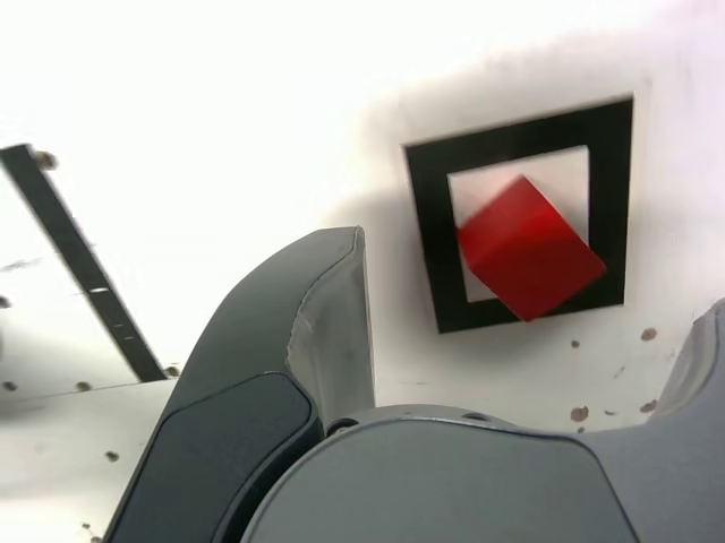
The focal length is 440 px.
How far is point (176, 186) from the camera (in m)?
0.213
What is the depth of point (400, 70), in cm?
18.3
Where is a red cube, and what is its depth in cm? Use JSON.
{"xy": [519, 246], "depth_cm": 17.5}
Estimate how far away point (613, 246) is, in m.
0.215
